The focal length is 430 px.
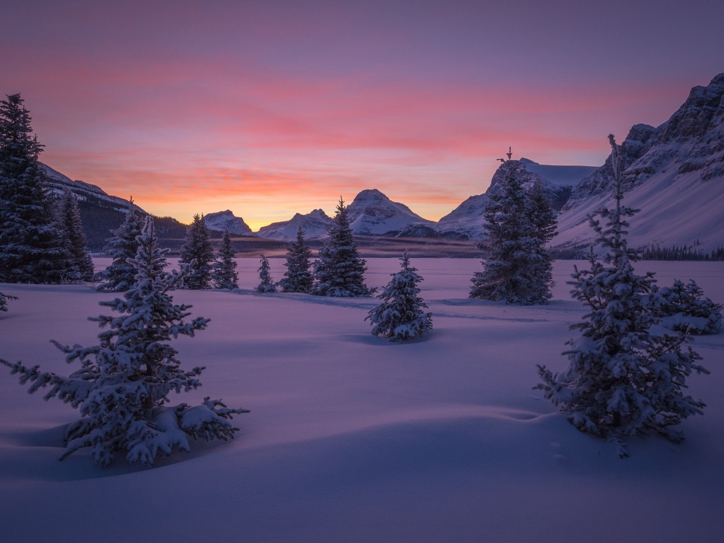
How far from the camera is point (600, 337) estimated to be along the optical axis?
228 inches

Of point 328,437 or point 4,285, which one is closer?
point 328,437

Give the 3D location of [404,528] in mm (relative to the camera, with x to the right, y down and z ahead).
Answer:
(351, 2135, 3583)

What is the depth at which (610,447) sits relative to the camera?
5295 mm

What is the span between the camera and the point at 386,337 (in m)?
14.1

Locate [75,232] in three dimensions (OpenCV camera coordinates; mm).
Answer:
(-23493, -3179, 35263)

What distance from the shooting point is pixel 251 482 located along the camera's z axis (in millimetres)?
4200

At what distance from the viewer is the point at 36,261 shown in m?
28.2

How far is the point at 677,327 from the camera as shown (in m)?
13.4

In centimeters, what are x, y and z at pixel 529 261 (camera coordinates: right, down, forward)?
(1020, -62, 2634)

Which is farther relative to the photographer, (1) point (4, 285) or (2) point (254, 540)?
(1) point (4, 285)

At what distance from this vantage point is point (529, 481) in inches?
176

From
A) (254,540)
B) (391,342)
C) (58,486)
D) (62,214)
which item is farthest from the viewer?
(62,214)

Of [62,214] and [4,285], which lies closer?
[4,285]

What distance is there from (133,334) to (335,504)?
9.43 ft

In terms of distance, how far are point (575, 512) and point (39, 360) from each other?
10478mm

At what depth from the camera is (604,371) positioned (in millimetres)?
5460

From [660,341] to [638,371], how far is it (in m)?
0.67

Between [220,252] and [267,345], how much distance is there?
32036mm

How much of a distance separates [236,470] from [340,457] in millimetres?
1092

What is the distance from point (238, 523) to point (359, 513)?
103 centimetres

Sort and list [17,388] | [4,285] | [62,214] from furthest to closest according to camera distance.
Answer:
[62,214] > [4,285] > [17,388]

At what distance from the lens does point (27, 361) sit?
30.1 feet
